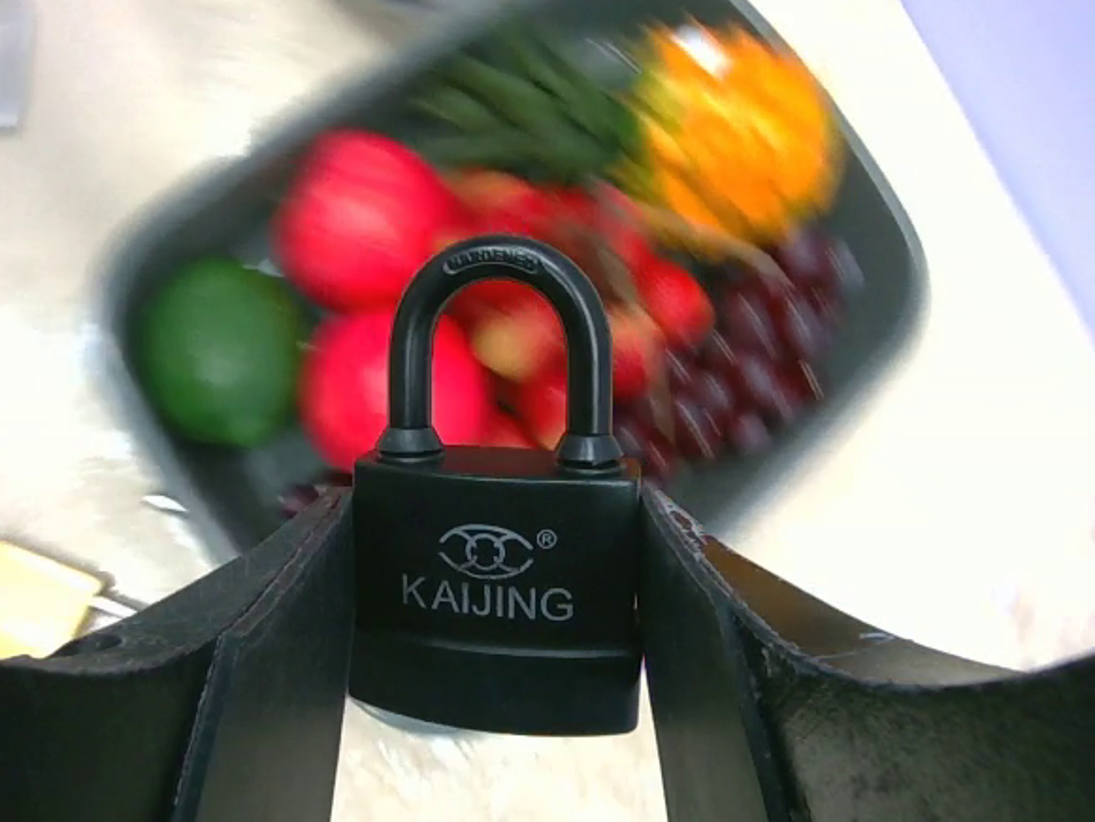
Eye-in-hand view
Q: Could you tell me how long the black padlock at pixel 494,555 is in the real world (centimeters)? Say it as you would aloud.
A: Nine centimetres
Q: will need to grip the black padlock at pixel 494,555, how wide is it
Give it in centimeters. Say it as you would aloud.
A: Five centimetres
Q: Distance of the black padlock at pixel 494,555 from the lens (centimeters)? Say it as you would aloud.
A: Twelve centimetres
